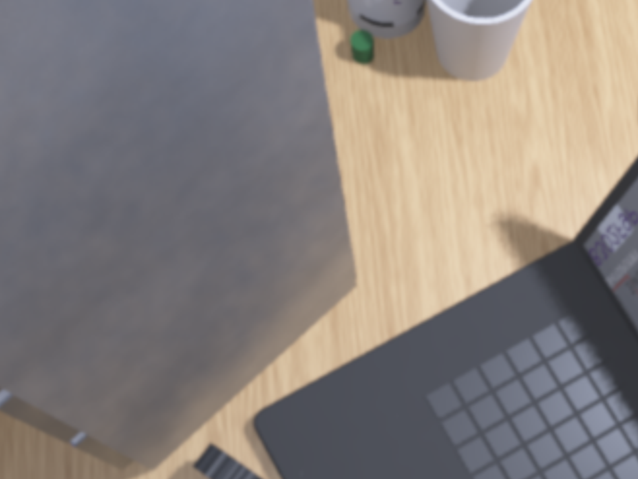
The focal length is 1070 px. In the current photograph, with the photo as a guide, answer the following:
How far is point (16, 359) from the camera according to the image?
0.418 m

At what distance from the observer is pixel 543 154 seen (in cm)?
70.6

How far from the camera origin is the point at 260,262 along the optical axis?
1.732ft

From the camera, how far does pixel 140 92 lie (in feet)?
1.124
